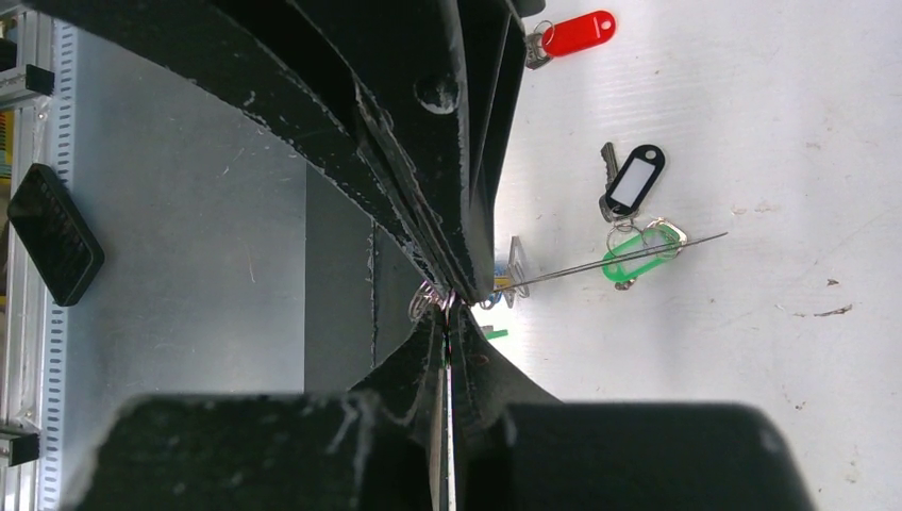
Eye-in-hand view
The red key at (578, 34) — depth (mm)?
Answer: 300 millimeters from the camera.
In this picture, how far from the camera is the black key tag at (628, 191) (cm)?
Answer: That's 29.2 centimeters.
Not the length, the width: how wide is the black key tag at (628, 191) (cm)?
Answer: That'd be about 2.2 centimeters.
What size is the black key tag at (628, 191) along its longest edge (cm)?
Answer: Maybe 5.0 centimeters.
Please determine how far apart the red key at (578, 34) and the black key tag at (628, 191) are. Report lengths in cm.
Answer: Looks like 10.8 centimeters.
